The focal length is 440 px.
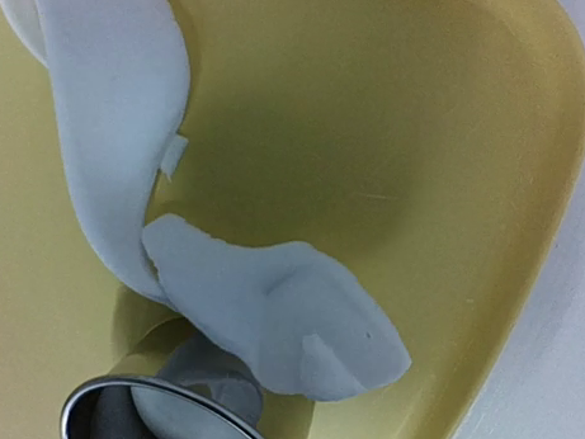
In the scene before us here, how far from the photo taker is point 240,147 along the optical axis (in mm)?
104

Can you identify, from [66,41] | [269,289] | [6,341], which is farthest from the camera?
[6,341]

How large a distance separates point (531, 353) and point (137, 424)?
11.7cm

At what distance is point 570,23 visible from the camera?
0.088 m

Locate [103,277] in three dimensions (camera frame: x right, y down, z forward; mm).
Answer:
(-54, 16, 115)

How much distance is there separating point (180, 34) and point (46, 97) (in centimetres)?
4.4

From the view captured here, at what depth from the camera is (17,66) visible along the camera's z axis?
4.11 inches

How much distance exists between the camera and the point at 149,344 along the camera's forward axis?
0.107 m

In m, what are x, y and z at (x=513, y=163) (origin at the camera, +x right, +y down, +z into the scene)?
(0.054, -0.014, 0.098)

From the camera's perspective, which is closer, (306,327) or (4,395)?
(306,327)

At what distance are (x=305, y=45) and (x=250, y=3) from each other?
0.056ft

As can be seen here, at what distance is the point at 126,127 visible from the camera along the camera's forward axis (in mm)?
92

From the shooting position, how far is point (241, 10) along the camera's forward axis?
0.317ft

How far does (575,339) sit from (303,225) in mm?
88

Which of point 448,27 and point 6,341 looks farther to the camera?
point 6,341

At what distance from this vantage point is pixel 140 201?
9.9cm

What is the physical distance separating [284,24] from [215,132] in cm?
3.1

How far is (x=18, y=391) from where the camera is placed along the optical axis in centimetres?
13.0

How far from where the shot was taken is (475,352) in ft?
0.357

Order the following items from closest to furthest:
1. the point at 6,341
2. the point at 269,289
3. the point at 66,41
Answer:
the point at 66,41 < the point at 269,289 < the point at 6,341

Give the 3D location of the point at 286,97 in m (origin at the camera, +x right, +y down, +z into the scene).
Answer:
(-0.002, -0.029, 0.100)

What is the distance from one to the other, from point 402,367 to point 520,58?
0.269 feet
